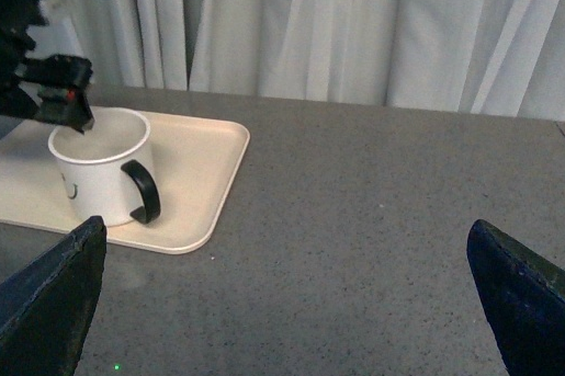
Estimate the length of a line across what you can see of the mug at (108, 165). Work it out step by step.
Physical size: about 8.6 cm
Opposite edges: (65, 184), (151, 148)
Size in the image = sqrt((151 - 65)^2 + (184 - 148)^2) = 93 px
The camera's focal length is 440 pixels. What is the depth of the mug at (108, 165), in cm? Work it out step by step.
Distance = focal length * physical size / size in the image = 440 * 8.6 / 93 = 40.7 cm
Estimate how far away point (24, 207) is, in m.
0.456
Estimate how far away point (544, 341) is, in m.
0.077
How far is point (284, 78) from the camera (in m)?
0.629
